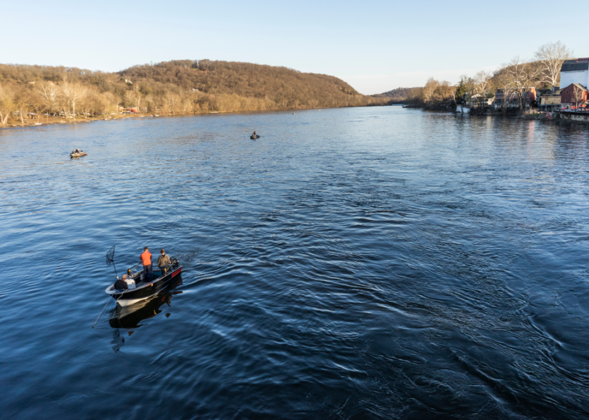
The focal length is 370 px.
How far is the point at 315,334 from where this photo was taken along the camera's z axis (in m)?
14.4

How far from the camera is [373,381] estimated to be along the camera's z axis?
11.9m

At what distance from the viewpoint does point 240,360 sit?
1320 centimetres

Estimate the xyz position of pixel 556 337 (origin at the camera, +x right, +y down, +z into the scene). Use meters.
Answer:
(9.42, 4.60, 13.46)

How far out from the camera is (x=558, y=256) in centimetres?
1984

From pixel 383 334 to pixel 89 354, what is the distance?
10971 millimetres

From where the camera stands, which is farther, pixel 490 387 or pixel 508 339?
pixel 508 339

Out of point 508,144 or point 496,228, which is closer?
point 496,228

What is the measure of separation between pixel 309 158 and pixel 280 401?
45.3m

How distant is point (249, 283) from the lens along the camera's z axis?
733 inches

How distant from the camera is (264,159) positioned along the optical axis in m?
55.8

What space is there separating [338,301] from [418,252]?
692 centimetres

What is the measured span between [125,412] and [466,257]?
56.1 ft

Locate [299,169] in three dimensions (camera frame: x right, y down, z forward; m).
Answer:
(0.63, -4.99, 46.44)

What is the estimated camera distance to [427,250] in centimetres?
2117

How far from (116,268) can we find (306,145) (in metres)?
54.1

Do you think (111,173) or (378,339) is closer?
(378,339)

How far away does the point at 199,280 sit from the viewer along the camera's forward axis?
62.7 ft

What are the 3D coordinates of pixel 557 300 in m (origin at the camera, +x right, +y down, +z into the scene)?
(11.04, 3.81, 15.74)

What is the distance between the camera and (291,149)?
65.5 metres

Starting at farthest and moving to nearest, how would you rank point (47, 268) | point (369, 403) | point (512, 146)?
point (512, 146) > point (47, 268) > point (369, 403)

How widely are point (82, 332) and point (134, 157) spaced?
51.4 m

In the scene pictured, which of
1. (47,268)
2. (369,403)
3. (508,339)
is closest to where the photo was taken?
(369,403)
